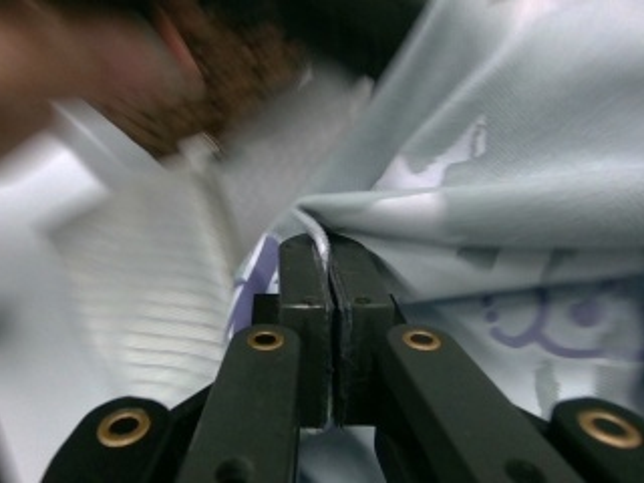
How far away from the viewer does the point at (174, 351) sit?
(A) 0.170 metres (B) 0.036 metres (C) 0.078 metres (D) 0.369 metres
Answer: A
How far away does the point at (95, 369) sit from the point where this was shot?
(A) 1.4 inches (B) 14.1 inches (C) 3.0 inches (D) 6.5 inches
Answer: D
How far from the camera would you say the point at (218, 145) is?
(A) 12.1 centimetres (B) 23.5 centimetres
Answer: B
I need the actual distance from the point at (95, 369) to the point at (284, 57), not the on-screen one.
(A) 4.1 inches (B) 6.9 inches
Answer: B
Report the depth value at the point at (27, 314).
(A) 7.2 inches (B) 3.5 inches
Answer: A
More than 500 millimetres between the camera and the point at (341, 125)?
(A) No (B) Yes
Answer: A
